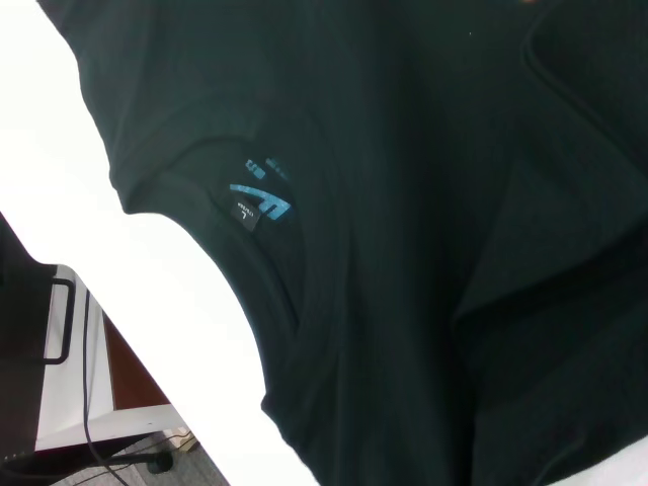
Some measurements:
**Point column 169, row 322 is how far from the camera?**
32.7 cm

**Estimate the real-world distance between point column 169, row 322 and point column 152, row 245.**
4.5 cm

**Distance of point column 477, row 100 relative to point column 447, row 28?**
3.4 cm

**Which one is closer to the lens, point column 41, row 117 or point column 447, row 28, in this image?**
point column 447, row 28

